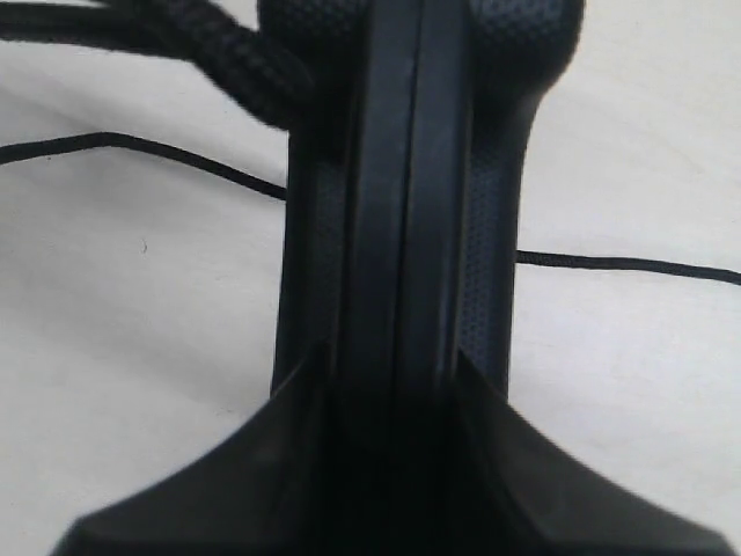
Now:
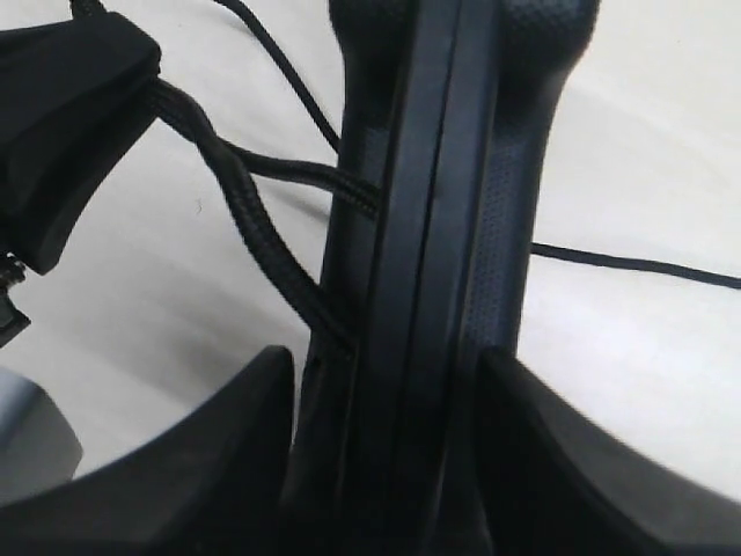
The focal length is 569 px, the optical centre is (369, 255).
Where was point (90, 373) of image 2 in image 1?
[41, 433]
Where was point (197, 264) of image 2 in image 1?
[146, 304]
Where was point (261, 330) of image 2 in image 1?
[222, 369]
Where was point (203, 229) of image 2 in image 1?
[148, 265]
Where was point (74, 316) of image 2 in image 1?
[17, 373]
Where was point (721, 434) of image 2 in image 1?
[725, 432]
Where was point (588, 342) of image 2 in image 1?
[576, 347]
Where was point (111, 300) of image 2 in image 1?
[55, 352]
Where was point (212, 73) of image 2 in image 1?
[142, 93]
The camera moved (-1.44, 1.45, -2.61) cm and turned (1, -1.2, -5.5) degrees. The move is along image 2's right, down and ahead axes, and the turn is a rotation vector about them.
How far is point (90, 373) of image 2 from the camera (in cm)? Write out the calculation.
Same point in image 1: (41, 433)
Lens distortion: small
Corrected for the turn = (41, 433) rotated by (-1, 1.2, 5.5) degrees = (39, 410)
Parallax in x = 39 - 90 = -51 px
Pixels from centre = 39 - 369 = -330 px
Depth = (focal length × move right - pixels from centre × move ahead) / parallax = (569 × (-1.44) - (-330) × (-2.61)) / (-51) = (-819.36 - 861.3) / (-51) = -1680.66 / (-51) = 33.0 cm
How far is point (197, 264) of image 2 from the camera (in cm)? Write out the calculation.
Same point in image 1: (146, 304)
Lens distortion: small
Corrected for the turn = (146, 304) rotated by (-1, 1.2, 5.5) degrees = (155, 293)
Parallax in x = 155 - 197 = -42 px
Pixels from centre = 155 - 369 = -214 px
Depth = (focal length × move right - pixels from centre × move ahead) / parallax = (569 × (-1.44) - (-214) × (-2.61)) / (-42) = (-819.36 - 558.54) / (-42) = -1377.9 / (-42) = 32.8 cm
